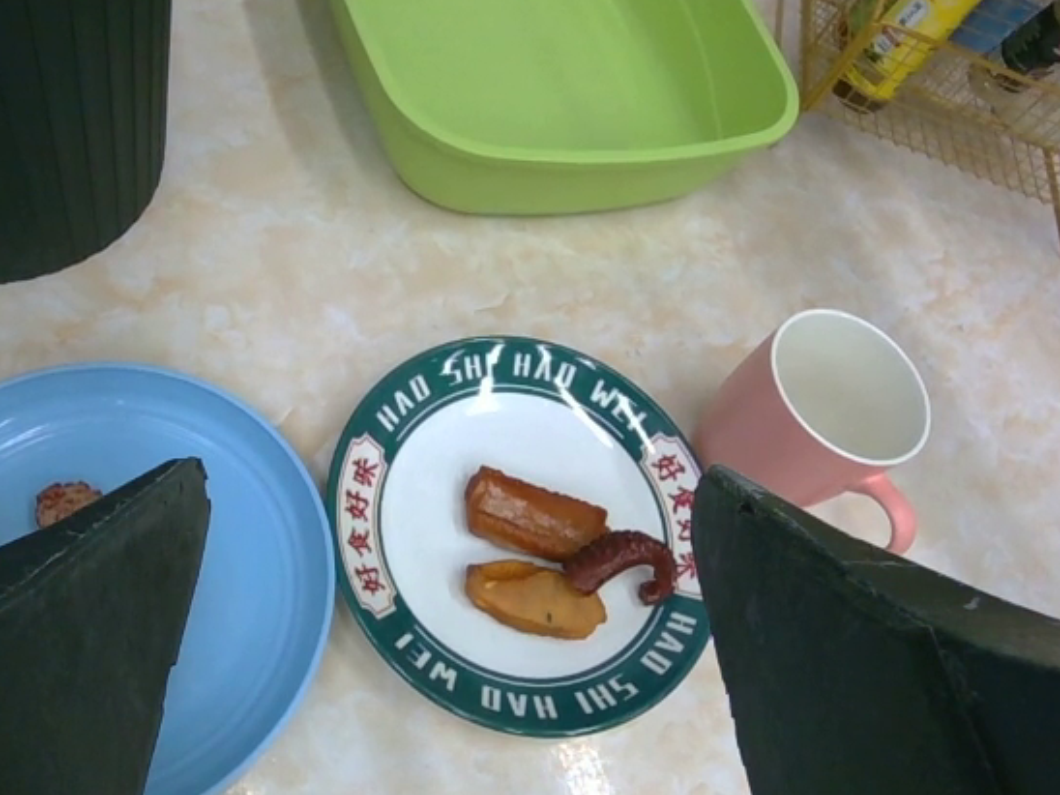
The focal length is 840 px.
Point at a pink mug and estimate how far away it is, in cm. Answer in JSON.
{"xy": [834, 358], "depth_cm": 41.6}
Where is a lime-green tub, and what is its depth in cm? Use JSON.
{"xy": [573, 72], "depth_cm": 60.1}
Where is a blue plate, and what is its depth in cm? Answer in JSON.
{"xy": [88, 424], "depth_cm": 38.5}
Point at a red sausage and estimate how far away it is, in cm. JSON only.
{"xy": [623, 550], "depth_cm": 38.4}
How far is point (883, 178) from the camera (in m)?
0.629
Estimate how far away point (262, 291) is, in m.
0.455
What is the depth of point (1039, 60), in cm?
52.2
